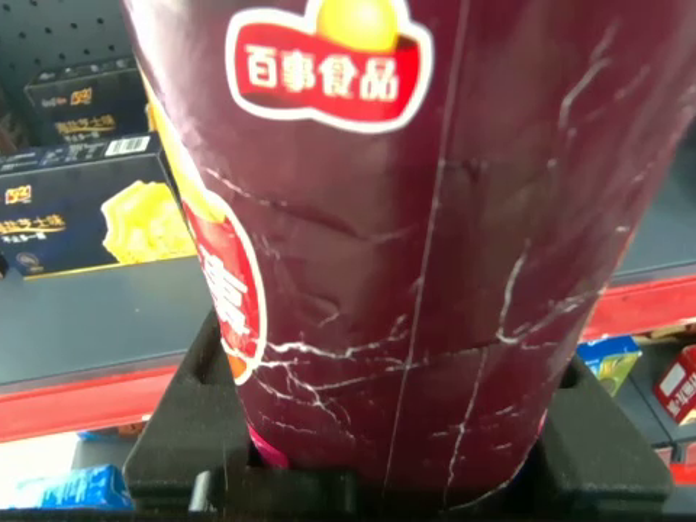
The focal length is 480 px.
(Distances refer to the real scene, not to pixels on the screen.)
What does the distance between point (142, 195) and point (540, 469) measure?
33.3cm

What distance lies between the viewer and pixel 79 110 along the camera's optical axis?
440mm

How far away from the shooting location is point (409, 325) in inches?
1.98

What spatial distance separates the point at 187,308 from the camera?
359mm

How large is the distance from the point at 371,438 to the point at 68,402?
341 mm

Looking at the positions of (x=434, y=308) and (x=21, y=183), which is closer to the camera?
(x=434, y=308)

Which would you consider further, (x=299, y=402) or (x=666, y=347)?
(x=666, y=347)

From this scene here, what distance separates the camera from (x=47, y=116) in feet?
1.44

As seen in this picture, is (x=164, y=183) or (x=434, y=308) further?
(x=164, y=183)

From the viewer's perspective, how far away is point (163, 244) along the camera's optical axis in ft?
1.24

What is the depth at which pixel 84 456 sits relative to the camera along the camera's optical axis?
661 millimetres

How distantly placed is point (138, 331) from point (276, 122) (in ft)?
1.15

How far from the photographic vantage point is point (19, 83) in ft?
1.47

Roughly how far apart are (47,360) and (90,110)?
242 mm

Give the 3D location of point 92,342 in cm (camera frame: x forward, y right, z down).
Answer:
(34.3, -19.0, 6.1)

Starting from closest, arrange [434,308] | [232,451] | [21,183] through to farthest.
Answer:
1. [434,308]
2. [232,451]
3. [21,183]

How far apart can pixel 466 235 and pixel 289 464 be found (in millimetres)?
46

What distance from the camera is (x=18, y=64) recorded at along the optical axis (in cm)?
43.8

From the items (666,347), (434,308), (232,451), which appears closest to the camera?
(434,308)

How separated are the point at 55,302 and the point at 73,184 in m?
0.11

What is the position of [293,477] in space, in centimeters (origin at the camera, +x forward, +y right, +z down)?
(6.7, -0.8, 3.1)

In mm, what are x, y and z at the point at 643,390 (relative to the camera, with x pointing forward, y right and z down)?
(710, 433, 191)

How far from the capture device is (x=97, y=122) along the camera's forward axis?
0.45 metres
